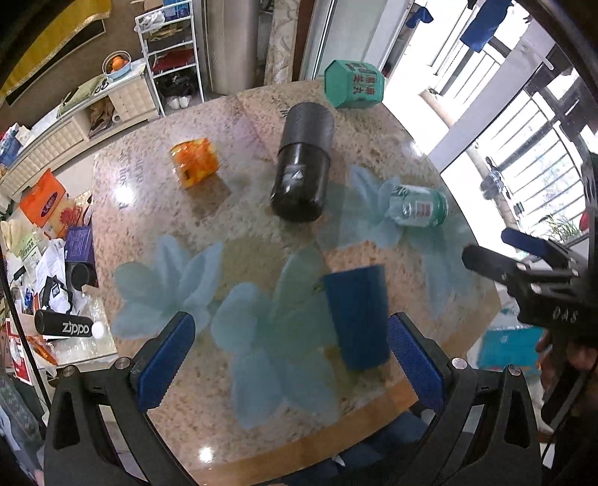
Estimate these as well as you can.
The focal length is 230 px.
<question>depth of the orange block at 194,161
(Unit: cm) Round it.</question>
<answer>~26 centimeters</answer>
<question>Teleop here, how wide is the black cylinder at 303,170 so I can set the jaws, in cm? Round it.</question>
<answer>~7 centimeters</answer>
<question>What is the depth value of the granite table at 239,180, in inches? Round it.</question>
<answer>~13 inches</answer>
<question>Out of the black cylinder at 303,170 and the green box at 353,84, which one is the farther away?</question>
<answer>the green box</answer>
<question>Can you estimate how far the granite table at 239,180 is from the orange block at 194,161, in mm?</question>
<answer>~79 millimeters</answer>
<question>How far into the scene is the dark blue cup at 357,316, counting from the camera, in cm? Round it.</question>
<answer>~23 centimeters</answer>
